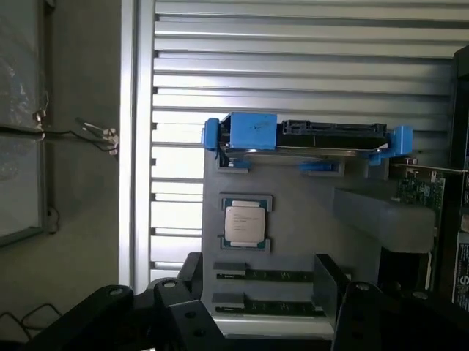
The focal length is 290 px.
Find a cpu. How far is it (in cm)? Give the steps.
Pixel: (246, 223)
Edge pixels: (244, 247), (246, 200)
Span in the image = √((246 - 244)² + (247 - 200)²) = 47 px
Real span ≈ 5.0 cm
Distance from the camera = focal length · real span / span in the image = 290 · 5.0 / 47 = 30.9 cm
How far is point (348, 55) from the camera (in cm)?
31.3
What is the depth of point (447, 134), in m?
0.317
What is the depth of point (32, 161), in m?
1.063
